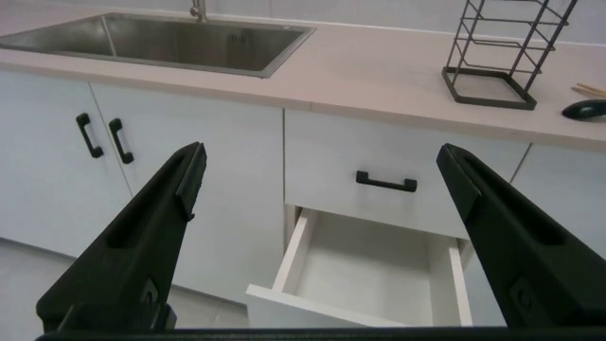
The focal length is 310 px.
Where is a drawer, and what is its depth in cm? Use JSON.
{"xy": [371, 274], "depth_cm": 71.2}
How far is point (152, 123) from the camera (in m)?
0.599
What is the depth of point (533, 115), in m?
0.464
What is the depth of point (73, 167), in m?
0.743
